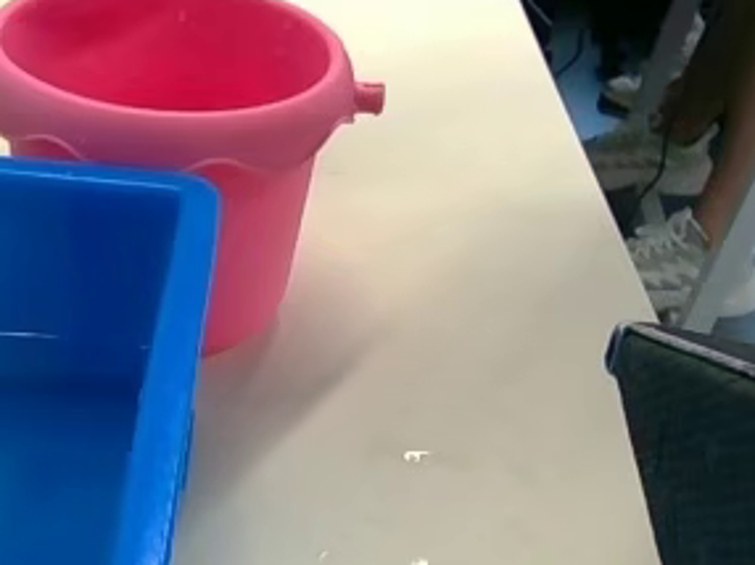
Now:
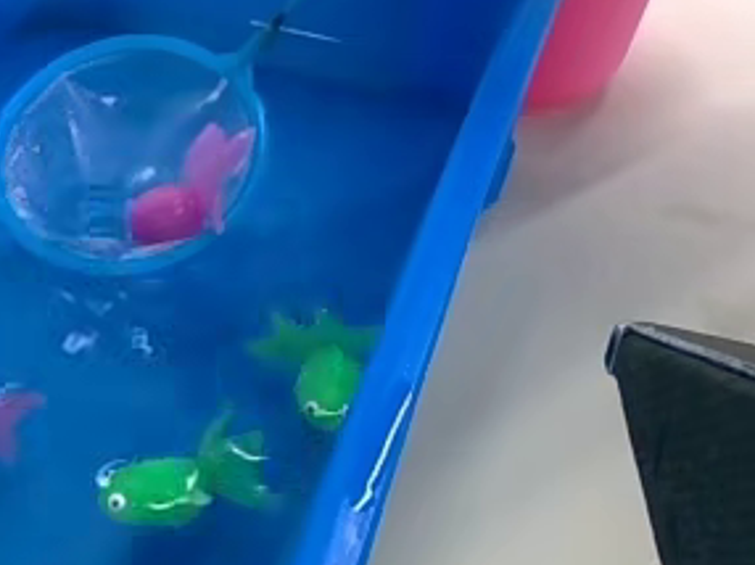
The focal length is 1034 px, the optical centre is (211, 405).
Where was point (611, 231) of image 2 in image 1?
[313, 487]
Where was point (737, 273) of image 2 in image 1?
[451, 510]
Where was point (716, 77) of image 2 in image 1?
[379, 285]
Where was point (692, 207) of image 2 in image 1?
[389, 440]
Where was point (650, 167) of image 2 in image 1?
[337, 401]
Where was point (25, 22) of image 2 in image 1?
out of view
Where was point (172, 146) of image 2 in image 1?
out of view
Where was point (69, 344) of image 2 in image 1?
out of view
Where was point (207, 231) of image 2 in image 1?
out of view
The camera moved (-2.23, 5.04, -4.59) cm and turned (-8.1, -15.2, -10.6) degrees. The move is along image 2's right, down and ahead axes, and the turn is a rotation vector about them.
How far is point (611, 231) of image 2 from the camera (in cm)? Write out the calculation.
Same point in image 1: (313, 487)
Lens distortion: small
Without the rotation = (313, 487) rotated by (8.1, 15.2, 10.6) degrees = (598, 386)
Shift in y = 386 − 231 = 155 px
Pixels from centre = 386 − 405 = -19 px
Depth = (focal length × move down − pixels from centre × move ahead) / shift = (1034 × 5.04 − (-19) × (-4.59)) / 155 = (5211.36 − 87.21) / 155 = 5124.15 / 155 = 33.1 cm
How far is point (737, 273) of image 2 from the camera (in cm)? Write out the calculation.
Same point in image 1: (451, 510)
Lens distortion: too large to triangulate
Depth by eye ≈ 31.5 cm
